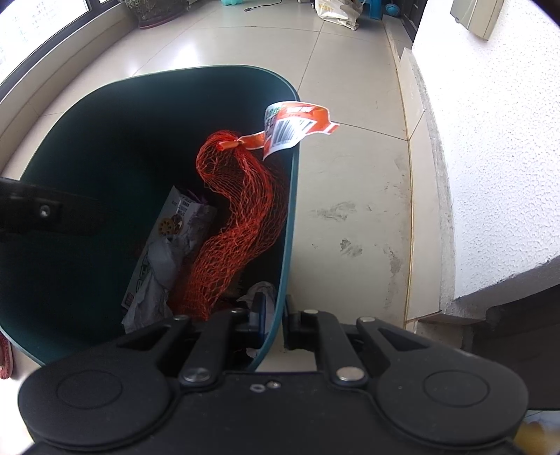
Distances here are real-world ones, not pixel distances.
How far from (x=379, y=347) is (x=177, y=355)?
0.06 m

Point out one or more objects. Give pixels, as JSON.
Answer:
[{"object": "net bag", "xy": [242, 209]}]

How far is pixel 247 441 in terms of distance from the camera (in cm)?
3.9

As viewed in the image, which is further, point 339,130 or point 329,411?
point 339,130

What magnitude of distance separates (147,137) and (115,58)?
1072 mm

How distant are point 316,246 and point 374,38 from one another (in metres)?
1.03

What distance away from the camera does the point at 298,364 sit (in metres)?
0.35

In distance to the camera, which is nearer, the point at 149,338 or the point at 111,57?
the point at 149,338

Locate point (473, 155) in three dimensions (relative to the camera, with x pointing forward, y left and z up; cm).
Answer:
(30.4, -29.7, 14.1)

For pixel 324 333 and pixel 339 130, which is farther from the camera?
pixel 339 130

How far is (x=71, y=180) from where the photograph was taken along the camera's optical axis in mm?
215

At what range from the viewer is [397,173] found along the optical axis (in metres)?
0.51

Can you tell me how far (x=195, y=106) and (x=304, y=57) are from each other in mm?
707

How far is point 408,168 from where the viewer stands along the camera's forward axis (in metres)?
0.52

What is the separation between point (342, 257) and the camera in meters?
0.43

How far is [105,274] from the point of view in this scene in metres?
0.26

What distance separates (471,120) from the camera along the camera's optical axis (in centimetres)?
30.2

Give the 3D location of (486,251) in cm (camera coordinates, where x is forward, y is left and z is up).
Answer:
(25.4, -26.0, -0.6)
